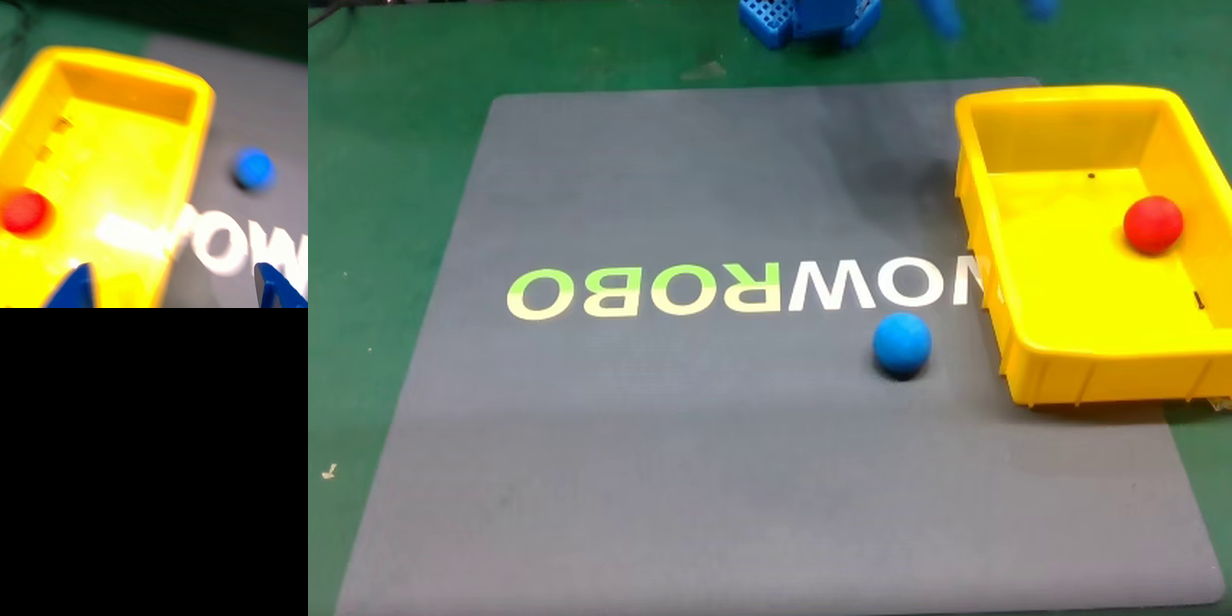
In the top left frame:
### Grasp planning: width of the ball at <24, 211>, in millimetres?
The breadth of the ball at <24, 211> is about 32 mm.

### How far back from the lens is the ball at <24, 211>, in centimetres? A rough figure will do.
Seen from the camera, the ball at <24, 211> lies at a depth of 18 cm.

